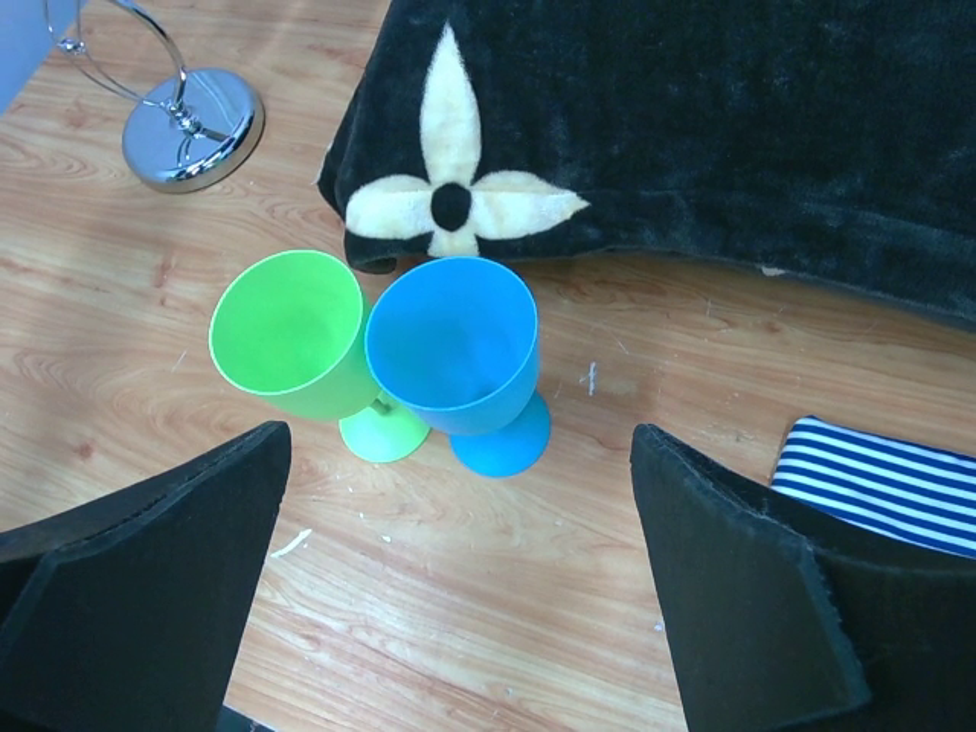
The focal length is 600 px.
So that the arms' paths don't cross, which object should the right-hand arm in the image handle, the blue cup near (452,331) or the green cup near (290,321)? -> The blue cup.
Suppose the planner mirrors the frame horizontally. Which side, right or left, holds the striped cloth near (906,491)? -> Left.
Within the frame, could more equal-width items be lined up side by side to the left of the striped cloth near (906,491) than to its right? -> Yes.
